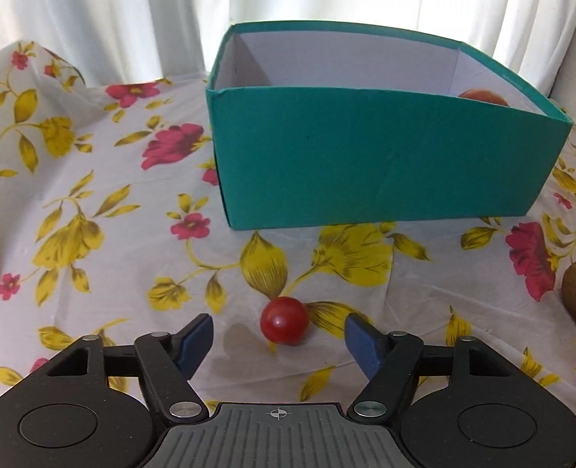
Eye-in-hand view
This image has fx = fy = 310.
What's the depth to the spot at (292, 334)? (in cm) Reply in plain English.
Along the camera's viewing axis, the spot at (292, 334) is 16.1 cm out.
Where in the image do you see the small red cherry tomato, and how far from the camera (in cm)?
(285, 327), 16.0 cm
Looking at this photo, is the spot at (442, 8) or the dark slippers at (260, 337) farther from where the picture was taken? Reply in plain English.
I can't spot any dark slippers.
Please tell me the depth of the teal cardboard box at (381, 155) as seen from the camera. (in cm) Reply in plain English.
The camera is separated from the teal cardboard box at (381, 155) by 18.2 cm.
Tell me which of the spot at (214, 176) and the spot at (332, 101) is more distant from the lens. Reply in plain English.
When the spot at (214, 176) and the spot at (332, 101) are compared by camera distance, the farther is the spot at (214, 176).
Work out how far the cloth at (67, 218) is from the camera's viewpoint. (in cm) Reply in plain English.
From the lens, the cloth at (67, 218) is about 23.9 cm away.
